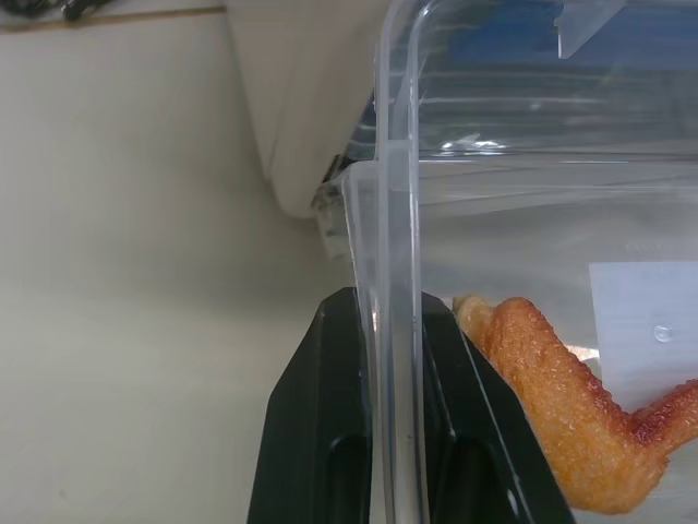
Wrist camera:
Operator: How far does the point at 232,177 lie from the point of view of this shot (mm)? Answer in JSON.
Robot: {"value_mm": 170}
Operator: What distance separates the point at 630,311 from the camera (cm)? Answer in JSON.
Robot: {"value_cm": 14.0}
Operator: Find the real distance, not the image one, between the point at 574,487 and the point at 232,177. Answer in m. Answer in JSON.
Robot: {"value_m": 0.151}
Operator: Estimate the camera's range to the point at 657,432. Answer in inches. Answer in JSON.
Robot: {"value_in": 4.6}
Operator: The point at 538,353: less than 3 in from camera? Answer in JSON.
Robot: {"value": false}
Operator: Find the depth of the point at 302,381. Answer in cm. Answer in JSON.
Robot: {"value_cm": 6.5}
